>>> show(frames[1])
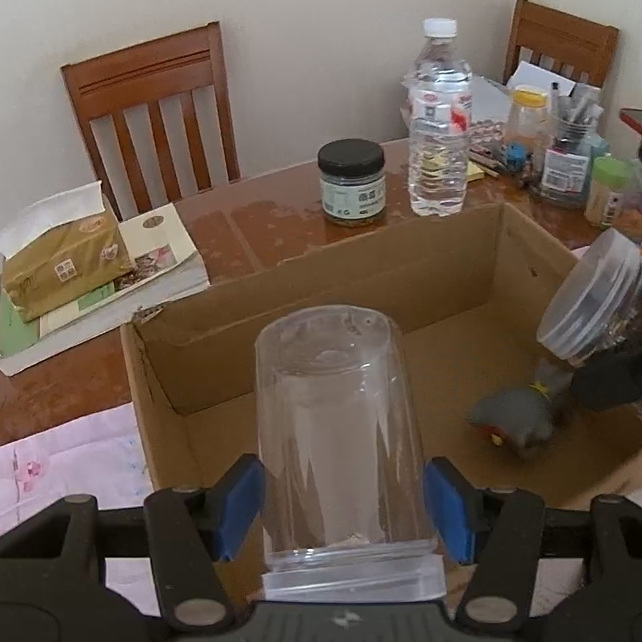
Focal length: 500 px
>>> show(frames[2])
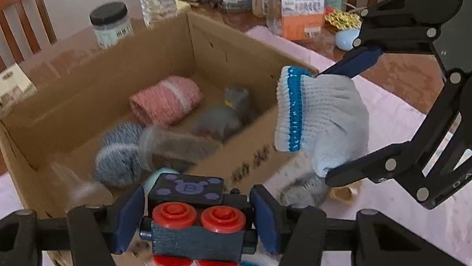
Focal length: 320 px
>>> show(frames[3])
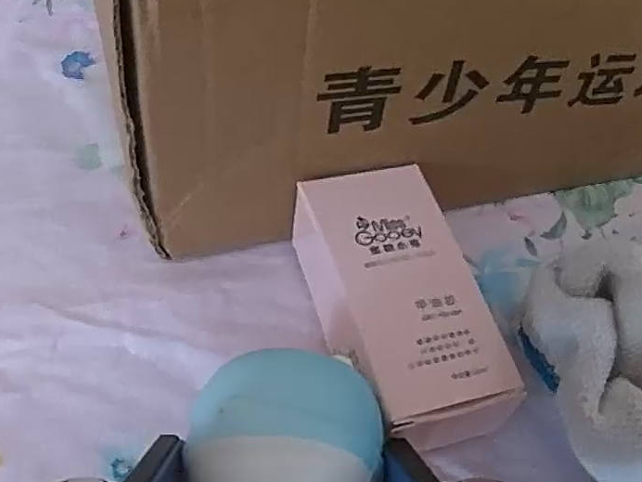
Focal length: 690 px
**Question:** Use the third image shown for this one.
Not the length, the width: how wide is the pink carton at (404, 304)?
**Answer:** 4 centimeters

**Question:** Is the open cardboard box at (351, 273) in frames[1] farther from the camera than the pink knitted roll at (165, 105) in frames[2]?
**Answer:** no

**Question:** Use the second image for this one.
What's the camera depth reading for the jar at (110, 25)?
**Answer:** 54 centimeters

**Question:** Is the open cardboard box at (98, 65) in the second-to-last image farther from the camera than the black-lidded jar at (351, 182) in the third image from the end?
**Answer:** no

